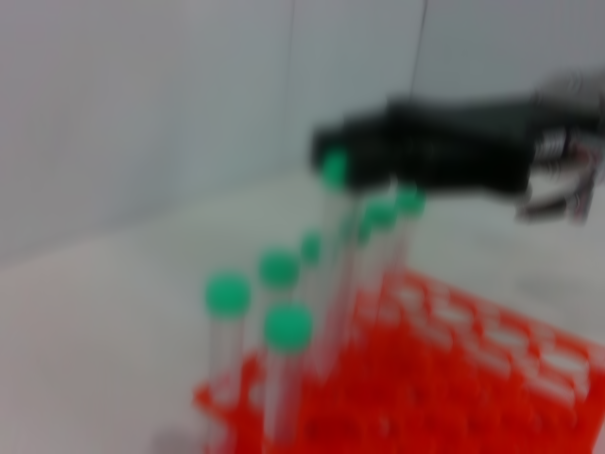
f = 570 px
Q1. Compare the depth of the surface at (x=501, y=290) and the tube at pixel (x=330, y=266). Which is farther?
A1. That's the surface at (x=501, y=290).

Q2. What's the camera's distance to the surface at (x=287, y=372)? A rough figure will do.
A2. It's 25 cm away.

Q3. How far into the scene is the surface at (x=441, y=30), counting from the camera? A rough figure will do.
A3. Around 97 cm.

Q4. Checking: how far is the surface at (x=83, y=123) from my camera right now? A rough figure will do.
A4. The camera is 52 cm from the surface at (x=83, y=123).

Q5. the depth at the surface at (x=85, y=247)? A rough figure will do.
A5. About 53 cm.

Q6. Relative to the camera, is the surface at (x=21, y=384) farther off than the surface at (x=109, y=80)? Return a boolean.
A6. false

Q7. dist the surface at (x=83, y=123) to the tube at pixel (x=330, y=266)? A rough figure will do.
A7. Around 34 cm.

